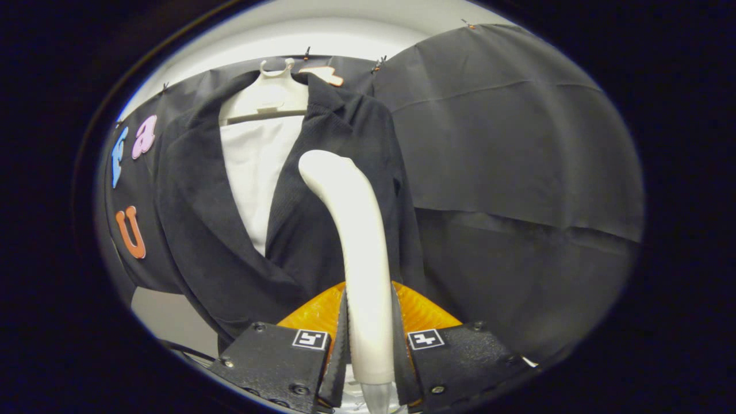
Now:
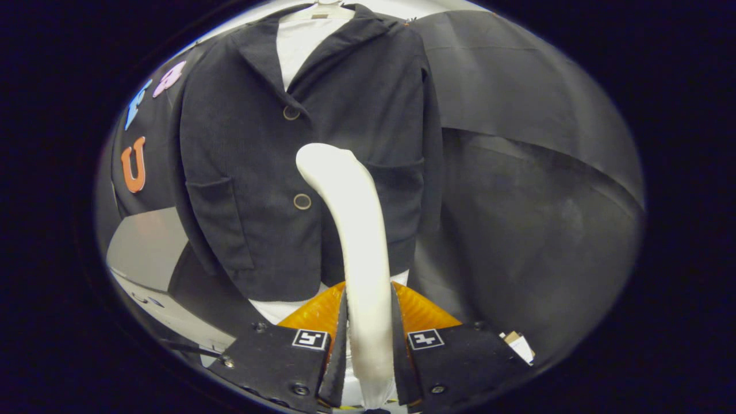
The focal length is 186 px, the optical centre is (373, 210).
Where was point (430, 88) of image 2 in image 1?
[404, 196]
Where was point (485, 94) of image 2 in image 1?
[462, 164]
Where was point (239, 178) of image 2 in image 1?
[255, 320]
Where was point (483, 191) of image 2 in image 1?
[468, 264]
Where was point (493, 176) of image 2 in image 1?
[476, 250]
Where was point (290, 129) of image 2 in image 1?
[283, 289]
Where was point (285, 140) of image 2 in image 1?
[282, 297]
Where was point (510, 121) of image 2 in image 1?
[491, 194]
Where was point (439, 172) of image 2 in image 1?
[421, 274]
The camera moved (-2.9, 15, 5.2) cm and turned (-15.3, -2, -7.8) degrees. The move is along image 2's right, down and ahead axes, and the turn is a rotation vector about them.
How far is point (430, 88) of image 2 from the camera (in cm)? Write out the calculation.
Match in image 1: (404, 196)
Lens distortion: too large to triangulate
Depth ≈ 24.9 cm
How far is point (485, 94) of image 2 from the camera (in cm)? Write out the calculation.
Match in image 1: (462, 164)
Lens distortion: too large to triangulate
Depth ≈ 33.1 cm
